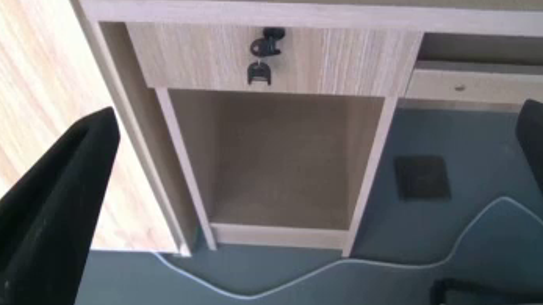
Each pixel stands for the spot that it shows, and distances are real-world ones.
Now find how far point (476, 130) is from point (205, 36). 84.1 centimetres
Which has the lower depth value, point (476, 130) or point (19, 252)? point (19, 252)
What is the true 3D distance from point (504, 224) to point (19, 252)? 108.2 centimetres
need distance point (307, 175) to point (88, 190) 84.4 centimetres
